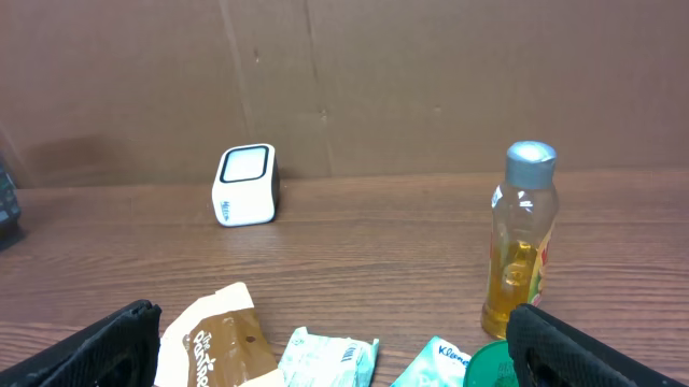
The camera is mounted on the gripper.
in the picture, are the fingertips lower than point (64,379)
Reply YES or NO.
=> NO.
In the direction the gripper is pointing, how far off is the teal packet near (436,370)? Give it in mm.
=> 100 millimeters.
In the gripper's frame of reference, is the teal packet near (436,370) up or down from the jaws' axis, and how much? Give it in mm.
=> 146 millimeters down.
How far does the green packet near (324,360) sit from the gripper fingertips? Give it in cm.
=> 20.3 centimeters.
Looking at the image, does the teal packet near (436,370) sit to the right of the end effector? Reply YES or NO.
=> YES.
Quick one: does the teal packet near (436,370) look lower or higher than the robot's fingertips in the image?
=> Lower.
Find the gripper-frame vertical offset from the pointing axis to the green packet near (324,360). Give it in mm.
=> 162 millimeters down.
